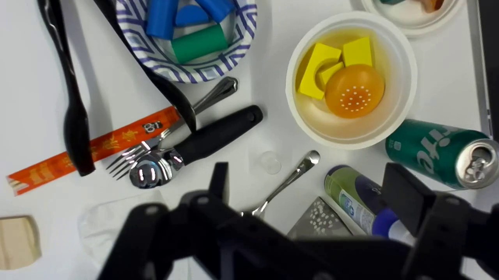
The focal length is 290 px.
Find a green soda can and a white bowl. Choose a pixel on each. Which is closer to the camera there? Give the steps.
Green soda can: pixel (449, 153), depth ≈ 29.3 cm
White bowl: pixel (342, 133), depth ≈ 35.9 cm
Depths: 29.3 < 35.9
Answer: green soda can
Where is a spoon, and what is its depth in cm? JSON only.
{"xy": [310, 158], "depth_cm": 39.4}
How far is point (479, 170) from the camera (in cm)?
29.2
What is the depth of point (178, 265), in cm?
40.0
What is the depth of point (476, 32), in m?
0.389
